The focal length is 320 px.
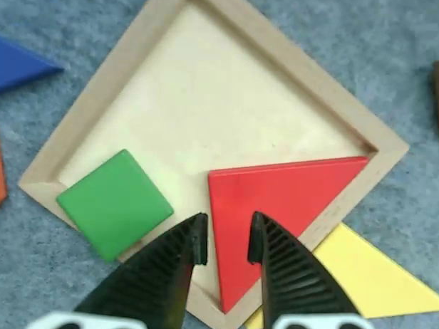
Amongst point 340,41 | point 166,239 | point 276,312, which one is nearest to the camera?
point 276,312

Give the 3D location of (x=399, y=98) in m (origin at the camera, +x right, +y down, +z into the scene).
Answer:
(0.078, -0.028, 0.137)

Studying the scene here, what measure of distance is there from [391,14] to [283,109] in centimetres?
5.8

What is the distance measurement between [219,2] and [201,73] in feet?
0.09

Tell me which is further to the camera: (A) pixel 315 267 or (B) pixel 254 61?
(B) pixel 254 61

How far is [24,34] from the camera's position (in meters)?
0.14

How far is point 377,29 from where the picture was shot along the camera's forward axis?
132 mm

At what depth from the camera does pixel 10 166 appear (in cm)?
15.2

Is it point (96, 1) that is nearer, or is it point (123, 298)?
point (123, 298)

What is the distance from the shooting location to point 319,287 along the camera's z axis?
0.280 feet

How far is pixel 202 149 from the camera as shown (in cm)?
14.5

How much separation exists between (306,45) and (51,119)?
11.7 centimetres

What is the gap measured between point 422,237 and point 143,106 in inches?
5.55

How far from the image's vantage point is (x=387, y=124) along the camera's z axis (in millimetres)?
139

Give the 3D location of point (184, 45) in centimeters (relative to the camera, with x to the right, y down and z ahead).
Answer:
(-1.5, -5.1, 13.7)

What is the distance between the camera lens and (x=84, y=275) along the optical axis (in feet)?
0.53

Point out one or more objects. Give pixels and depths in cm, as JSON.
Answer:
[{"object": "square wooden tray", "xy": [100, 88], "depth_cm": 13.5}, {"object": "red triangle", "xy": [278, 194], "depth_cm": 13.8}, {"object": "green square", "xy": [115, 202], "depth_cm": 13.9}, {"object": "yellow triangle", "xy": [364, 272], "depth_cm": 14.4}]

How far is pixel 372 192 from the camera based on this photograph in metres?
0.14
